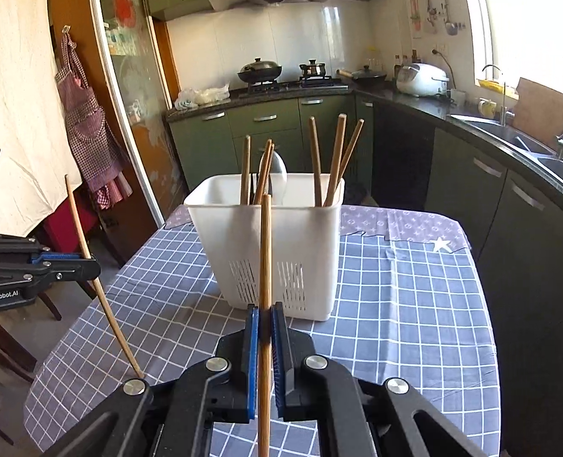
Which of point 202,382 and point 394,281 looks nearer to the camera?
point 202,382

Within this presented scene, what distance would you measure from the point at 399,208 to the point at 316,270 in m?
1.295

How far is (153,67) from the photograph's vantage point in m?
1.404

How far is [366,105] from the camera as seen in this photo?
4.776 ft

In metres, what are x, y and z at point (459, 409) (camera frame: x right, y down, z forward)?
(0.188, 0.176, 0.172)

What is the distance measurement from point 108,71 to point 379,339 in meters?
1.356

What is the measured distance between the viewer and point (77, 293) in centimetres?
138.2

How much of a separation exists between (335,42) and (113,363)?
8.048ft

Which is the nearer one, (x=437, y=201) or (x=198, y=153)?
(x=437, y=201)

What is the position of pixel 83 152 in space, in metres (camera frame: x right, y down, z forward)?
(-0.951, -0.399, 0.978)

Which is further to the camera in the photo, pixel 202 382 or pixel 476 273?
pixel 476 273

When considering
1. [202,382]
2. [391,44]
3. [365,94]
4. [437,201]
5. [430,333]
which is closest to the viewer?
[202,382]

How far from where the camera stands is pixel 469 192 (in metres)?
0.743

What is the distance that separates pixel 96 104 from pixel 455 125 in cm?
150.0

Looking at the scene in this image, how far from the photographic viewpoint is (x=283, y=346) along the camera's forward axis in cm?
8.2

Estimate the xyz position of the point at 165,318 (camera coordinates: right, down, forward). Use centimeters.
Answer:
(-15.7, 12.2, 31.8)

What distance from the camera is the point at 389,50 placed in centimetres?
160.1

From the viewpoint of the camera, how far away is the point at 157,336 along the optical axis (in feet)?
0.962

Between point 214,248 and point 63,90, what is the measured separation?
134.3 cm

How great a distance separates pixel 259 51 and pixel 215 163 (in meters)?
1.047

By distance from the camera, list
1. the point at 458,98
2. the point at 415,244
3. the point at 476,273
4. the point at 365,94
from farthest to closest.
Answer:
the point at 365,94 → the point at 458,98 → the point at 415,244 → the point at 476,273

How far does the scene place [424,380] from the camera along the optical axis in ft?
0.692

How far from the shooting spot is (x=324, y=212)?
0.200 metres
